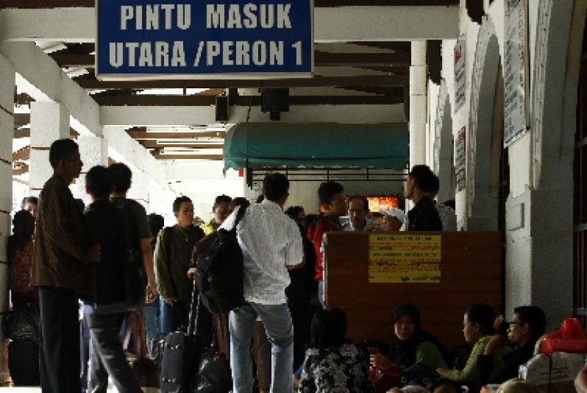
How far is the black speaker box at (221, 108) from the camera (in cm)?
2432.3
